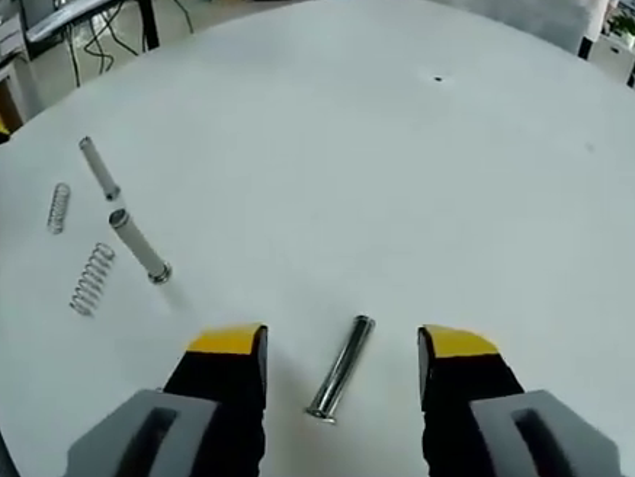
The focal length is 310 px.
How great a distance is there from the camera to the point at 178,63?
431 millimetres

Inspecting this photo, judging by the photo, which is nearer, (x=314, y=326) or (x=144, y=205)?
(x=314, y=326)

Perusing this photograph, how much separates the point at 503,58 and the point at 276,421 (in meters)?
0.66

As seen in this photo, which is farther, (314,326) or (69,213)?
(69,213)

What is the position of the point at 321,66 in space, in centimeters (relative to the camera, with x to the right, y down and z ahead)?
(0.5, -24.5, 39.1)

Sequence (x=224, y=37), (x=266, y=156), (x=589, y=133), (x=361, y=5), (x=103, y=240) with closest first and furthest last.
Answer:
1. (x=103, y=240)
2. (x=266, y=156)
3. (x=589, y=133)
4. (x=224, y=37)
5. (x=361, y=5)

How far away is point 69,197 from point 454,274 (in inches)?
13.41

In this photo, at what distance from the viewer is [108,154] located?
0.27m

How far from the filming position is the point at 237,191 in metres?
0.23

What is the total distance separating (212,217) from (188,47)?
48.0 centimetres

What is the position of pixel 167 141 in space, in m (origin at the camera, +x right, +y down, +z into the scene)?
(-0.156, -0.096, 0.281)

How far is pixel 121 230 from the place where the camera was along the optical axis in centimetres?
13.5

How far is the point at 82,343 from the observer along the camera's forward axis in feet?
0.48

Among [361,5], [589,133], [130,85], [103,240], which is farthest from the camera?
[361,5]

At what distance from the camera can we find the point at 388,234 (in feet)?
0.66

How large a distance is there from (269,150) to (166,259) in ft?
0.44

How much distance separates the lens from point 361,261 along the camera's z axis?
0.19m

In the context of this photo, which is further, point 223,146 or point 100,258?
point 223,146

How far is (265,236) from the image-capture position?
0.664 feet

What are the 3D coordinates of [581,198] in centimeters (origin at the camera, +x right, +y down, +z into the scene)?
(26.0, -3.1, 21.9)

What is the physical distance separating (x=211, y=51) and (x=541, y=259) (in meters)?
0.57

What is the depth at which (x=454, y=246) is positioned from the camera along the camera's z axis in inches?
7.63

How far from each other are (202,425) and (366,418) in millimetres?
97
